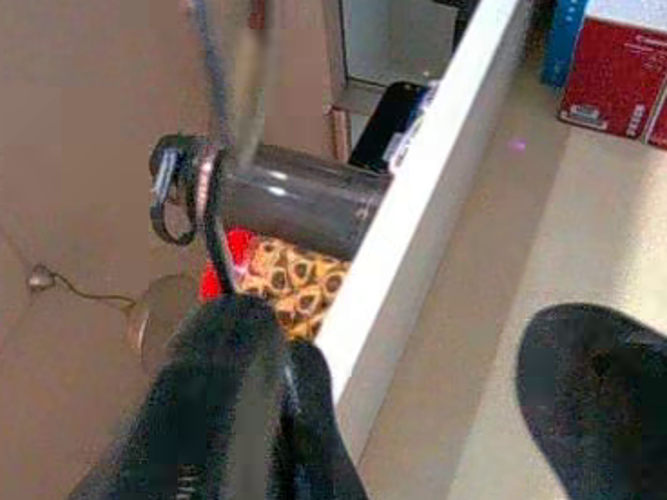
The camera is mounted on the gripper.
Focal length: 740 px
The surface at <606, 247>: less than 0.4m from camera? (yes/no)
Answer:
no
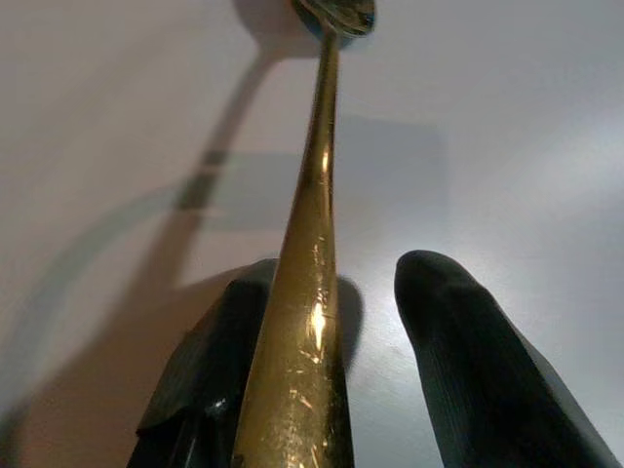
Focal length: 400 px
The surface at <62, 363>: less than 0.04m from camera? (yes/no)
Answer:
no
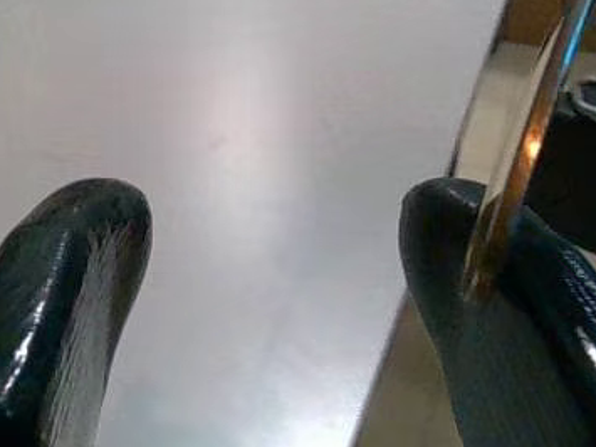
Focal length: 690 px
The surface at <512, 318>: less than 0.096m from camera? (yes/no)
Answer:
yes
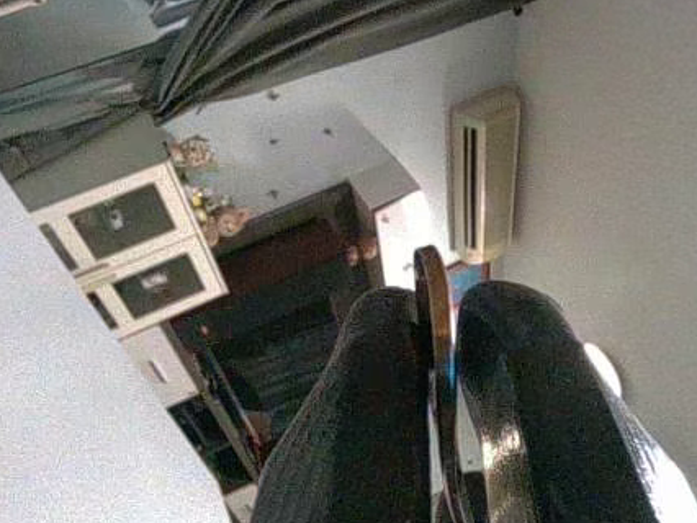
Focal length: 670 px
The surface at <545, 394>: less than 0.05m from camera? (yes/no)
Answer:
no
